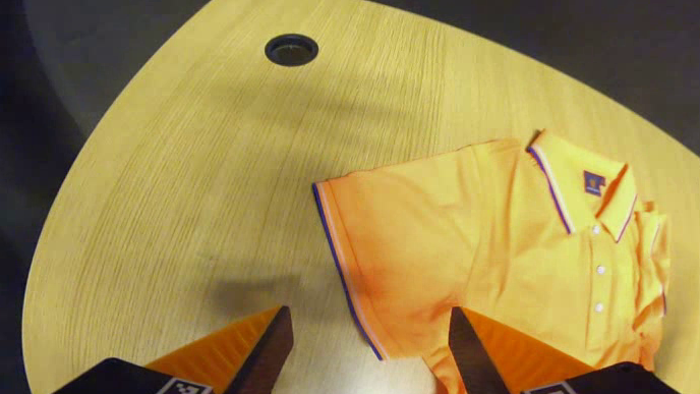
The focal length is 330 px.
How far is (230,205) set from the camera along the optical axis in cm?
23.7

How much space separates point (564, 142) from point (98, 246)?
470 mm

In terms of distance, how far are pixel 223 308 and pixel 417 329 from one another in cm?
14.1

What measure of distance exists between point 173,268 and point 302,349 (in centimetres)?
11.5

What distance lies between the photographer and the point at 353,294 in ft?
0.738

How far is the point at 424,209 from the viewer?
0.852 ft

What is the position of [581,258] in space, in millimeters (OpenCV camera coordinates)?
(222, 72, 253)

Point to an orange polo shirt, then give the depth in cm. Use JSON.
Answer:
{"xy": [525, 250], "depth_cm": 24.5}

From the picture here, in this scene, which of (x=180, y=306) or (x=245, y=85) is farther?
(x=245, y=85)

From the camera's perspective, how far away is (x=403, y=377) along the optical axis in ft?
0.679

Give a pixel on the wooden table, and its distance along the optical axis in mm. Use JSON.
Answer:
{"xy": [200, 160], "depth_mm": 246}

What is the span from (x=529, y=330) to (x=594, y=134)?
0.992 ft

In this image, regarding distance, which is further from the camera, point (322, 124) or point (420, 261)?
point (322, 124)

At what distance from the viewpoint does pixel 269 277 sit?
223 mm

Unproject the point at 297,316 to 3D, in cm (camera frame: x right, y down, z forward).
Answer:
(-3.8, 9.6, 21.5)

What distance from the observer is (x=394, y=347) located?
8.36 inches

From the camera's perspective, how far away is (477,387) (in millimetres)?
97

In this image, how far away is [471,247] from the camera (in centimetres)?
25.3

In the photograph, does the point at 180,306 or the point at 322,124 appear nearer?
the point at 180,306
